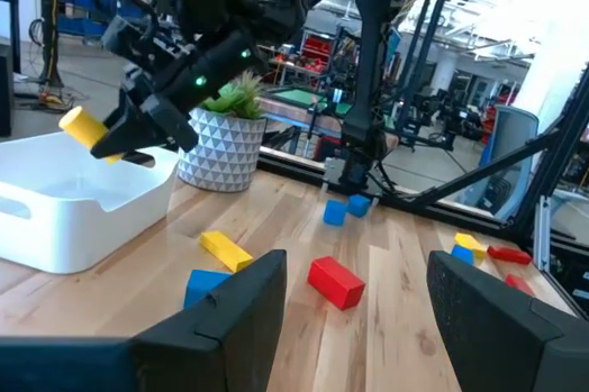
If a robot misplaced the red block at pixel (340, 285) onto the small blue block at pixel (205, 280)'s location, which direction in the image fixes it, right or left?
[A] right [B] left
[A]

If the red block at pixel (340, 285) had been mistakenly moved to exactly where the small blue block at pixel (205, 280) is, which way would it need to go back in the image, right or left?
[A] left [B] right
[B]

